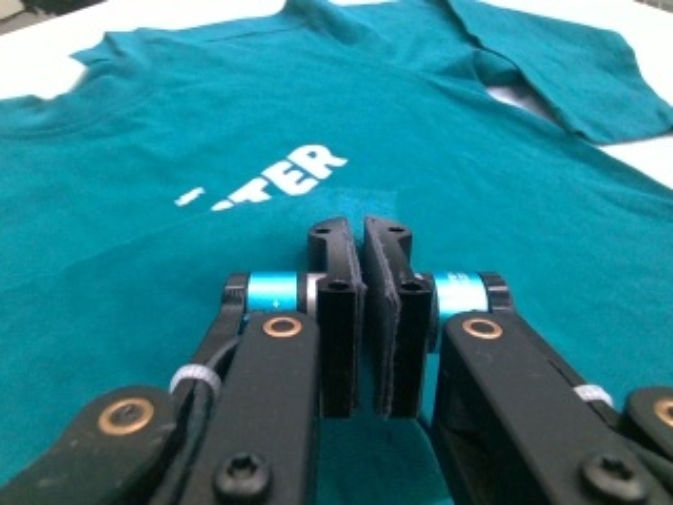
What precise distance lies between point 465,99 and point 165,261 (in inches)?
8.04

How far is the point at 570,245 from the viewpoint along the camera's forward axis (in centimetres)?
22.9

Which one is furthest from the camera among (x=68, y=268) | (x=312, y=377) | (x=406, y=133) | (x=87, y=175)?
(x=406, y=133)

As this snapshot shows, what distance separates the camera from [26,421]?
0.144 meters

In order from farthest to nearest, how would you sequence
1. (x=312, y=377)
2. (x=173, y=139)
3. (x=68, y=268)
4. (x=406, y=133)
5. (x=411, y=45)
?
(x=411, y=45) → (x=406, y=133) → (x=173, y=139) → (x=68, y=268) → (x=312, y=377)

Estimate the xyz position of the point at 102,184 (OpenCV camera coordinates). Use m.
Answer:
(-0.112, -0.032, 0.212)

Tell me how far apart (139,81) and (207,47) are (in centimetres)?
5.8

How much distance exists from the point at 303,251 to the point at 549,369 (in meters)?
0.145

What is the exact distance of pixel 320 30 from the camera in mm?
322

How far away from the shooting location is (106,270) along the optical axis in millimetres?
183

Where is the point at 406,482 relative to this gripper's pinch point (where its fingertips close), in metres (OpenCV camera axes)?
(0.018, 0.067, 0.034)

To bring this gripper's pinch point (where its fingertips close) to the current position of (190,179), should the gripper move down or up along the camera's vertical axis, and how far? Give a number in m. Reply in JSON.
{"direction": "up", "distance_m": 0.043}

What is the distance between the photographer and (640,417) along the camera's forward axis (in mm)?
59

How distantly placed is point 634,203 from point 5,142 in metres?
0.325

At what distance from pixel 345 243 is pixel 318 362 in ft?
0.168

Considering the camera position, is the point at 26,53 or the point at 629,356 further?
the point at 26,53

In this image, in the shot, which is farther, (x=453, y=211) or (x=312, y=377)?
(x=453, y=211)

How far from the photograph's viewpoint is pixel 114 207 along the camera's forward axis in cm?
20.4

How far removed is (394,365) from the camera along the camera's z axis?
9.0 cm

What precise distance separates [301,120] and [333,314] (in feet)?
0.646

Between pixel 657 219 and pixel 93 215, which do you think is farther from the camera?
pixel 657 219

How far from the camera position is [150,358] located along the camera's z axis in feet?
0.533

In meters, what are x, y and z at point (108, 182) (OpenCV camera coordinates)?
(-0.109, -0.034, 0.213)

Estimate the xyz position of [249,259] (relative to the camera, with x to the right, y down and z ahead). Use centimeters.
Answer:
(-3.8, 0.3, 19.6)

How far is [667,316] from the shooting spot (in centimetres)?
20.6

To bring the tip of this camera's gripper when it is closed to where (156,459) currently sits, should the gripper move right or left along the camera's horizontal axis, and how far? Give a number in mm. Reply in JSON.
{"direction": "left", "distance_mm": 25}

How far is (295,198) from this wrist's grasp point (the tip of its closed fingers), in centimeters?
11.7
